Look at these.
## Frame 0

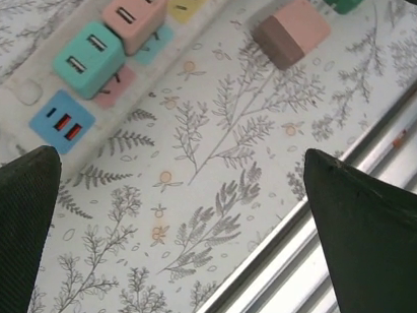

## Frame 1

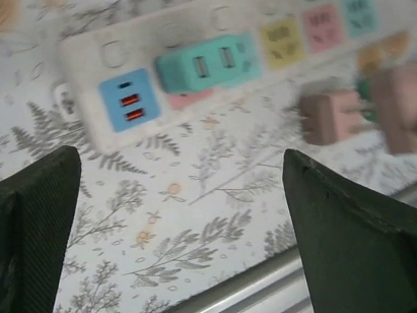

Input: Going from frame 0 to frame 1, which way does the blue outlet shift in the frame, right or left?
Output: Right.
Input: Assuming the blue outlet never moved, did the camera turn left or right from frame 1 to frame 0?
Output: Right.
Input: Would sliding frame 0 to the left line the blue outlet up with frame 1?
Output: No.
